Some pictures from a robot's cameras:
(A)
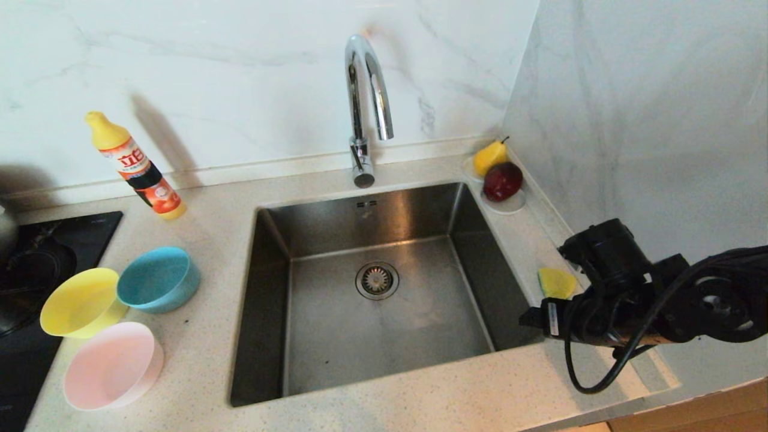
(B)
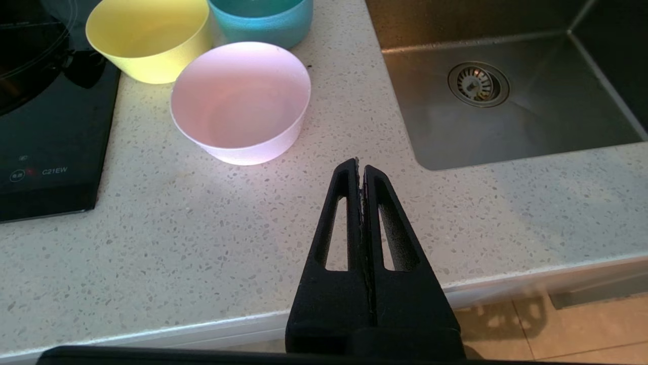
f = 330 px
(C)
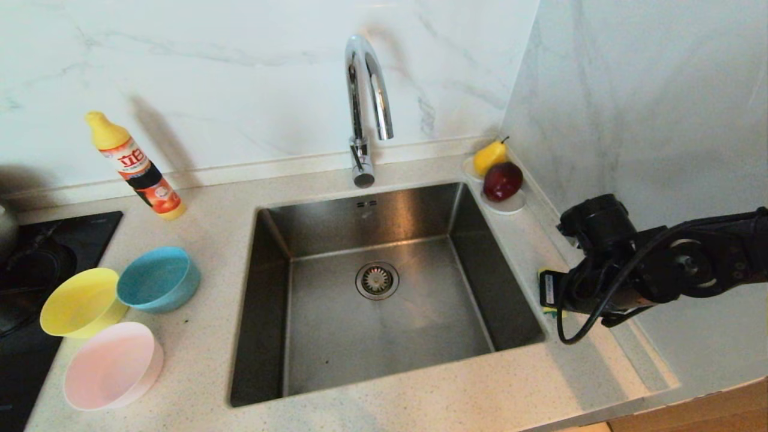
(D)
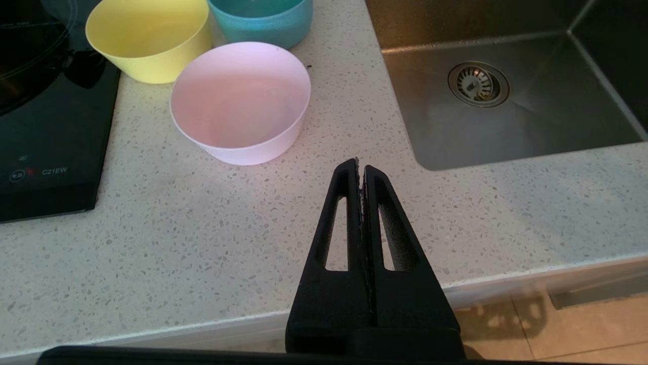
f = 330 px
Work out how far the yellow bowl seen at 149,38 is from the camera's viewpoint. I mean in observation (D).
36.3 centimeters

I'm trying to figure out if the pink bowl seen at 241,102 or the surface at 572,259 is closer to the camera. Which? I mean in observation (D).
the surface at 572,259

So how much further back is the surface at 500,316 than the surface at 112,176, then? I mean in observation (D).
70.4 centimeters

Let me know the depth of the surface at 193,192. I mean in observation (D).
29.0 centimeters

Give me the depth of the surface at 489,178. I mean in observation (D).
29.4 centimeters

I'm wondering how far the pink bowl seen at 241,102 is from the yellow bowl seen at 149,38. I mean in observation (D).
14.8 centimeters

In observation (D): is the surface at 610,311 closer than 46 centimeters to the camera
no

